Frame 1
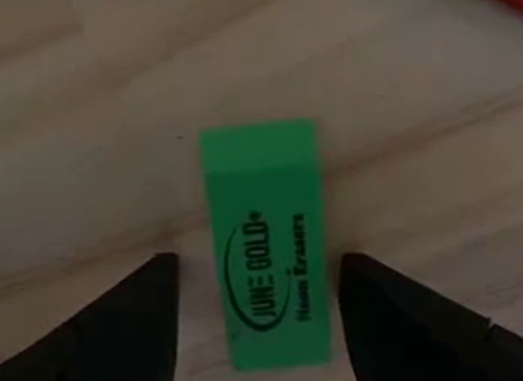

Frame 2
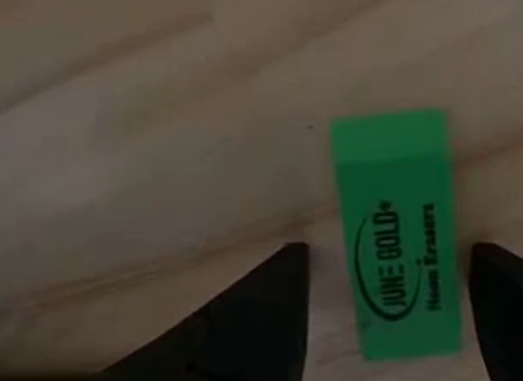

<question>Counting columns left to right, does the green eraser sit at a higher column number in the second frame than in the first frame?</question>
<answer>yes</answer>
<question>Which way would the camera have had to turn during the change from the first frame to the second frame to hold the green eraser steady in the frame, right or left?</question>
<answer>right</answer>
